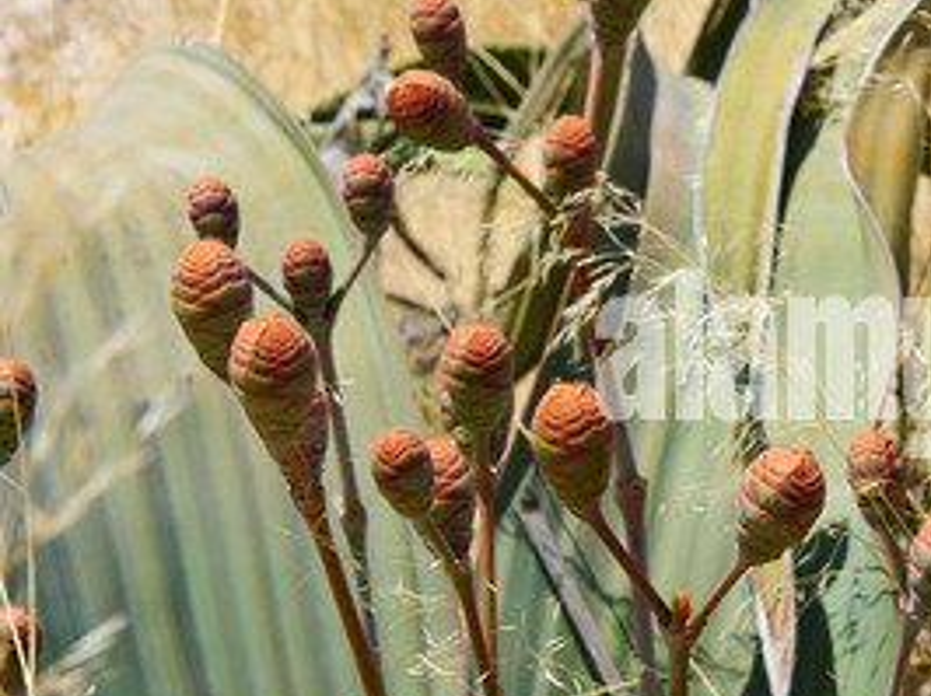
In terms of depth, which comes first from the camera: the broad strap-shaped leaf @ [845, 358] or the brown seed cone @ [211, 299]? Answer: the brown seed cone
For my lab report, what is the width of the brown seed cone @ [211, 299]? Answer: about 1.7 cm
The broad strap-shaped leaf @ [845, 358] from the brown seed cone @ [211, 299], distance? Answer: about 23.4 cm
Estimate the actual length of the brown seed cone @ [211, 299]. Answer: about 2.9 cm
